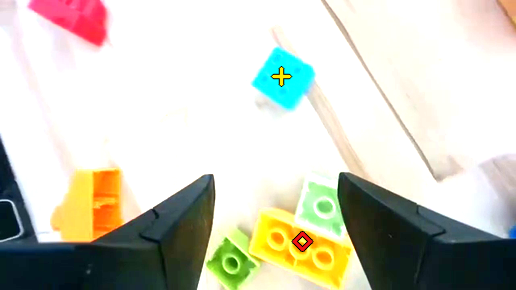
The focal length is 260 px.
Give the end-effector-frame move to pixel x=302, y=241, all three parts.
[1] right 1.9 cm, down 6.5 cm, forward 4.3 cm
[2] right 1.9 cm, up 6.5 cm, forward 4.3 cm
1
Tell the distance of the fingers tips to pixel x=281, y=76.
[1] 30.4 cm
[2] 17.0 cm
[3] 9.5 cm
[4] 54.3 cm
3
